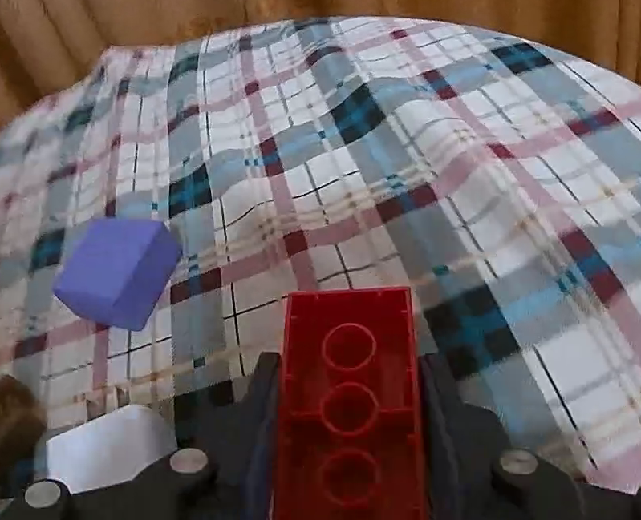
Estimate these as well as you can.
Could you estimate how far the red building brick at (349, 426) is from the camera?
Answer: 4.2 inches
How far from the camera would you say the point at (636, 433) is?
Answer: 3.8 inches
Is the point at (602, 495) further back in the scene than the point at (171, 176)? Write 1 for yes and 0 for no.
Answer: 0
